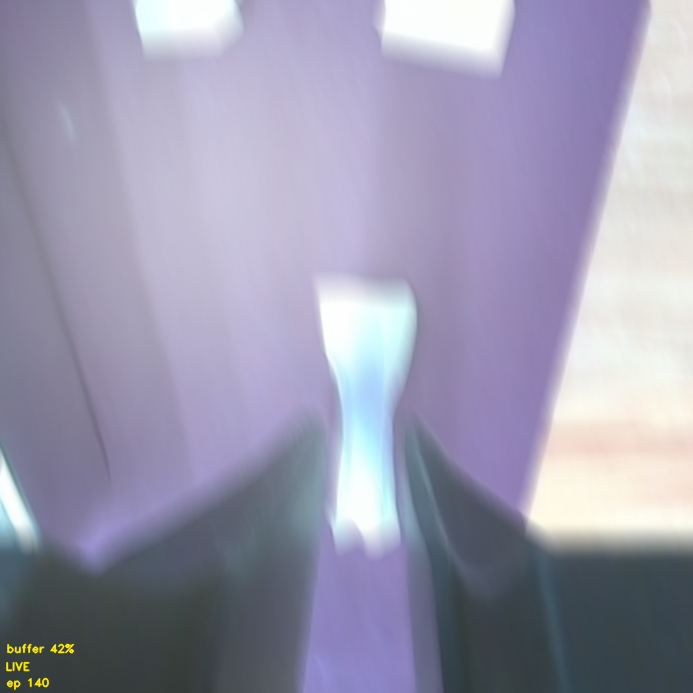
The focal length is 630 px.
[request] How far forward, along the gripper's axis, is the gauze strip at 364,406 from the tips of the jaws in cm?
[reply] About 0.9 cm.
